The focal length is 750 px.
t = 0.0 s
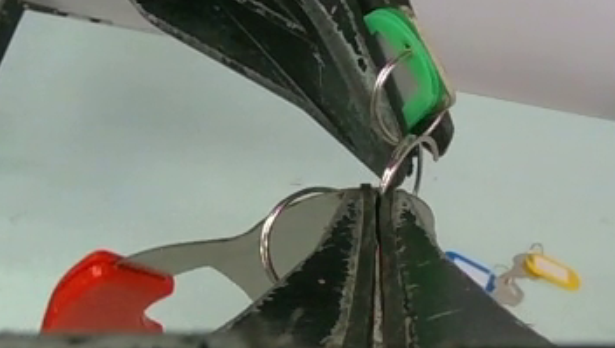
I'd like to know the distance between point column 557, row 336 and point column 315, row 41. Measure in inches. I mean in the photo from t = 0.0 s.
approx. 18.2in
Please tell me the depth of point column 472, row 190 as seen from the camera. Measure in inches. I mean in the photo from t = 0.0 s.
approx. 25.5in
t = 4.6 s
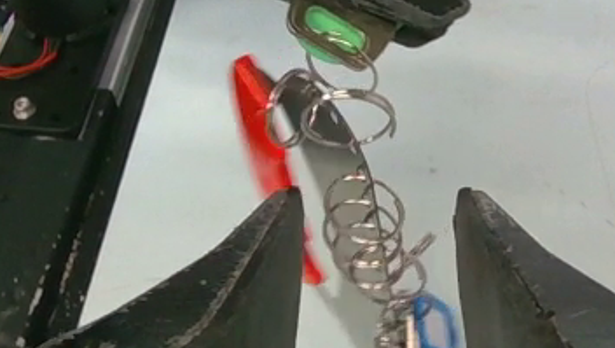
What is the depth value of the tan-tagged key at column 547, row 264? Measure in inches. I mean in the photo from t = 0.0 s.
approx. 23.5in
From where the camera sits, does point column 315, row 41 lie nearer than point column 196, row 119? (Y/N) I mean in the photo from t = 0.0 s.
Y
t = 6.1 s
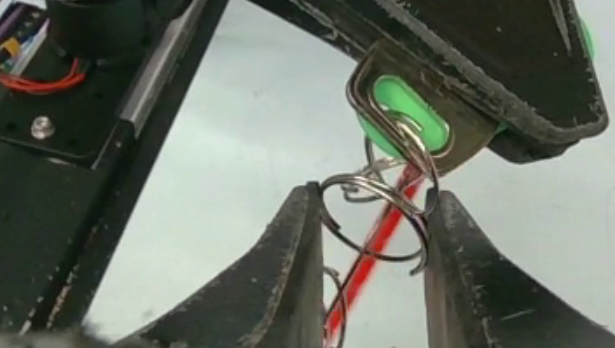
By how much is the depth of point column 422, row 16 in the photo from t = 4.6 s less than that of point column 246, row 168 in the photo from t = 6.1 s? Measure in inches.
12.9in
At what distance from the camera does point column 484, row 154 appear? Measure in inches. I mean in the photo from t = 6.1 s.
approx. 20.4in
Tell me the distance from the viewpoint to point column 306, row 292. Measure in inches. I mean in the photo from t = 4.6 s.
approx. 17.2in
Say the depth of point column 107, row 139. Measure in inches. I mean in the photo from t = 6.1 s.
approx. 19.3in
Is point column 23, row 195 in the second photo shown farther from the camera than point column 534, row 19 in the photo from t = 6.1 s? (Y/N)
Y
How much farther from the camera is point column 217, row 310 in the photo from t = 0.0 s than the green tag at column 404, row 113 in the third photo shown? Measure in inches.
14.7in
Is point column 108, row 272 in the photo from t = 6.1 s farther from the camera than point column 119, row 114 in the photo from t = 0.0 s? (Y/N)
N
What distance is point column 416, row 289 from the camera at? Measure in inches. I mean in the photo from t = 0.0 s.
approx. 3.6in
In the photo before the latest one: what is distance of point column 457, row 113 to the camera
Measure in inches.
approx. 19.7in
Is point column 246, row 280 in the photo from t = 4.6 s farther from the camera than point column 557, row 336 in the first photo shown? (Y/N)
N
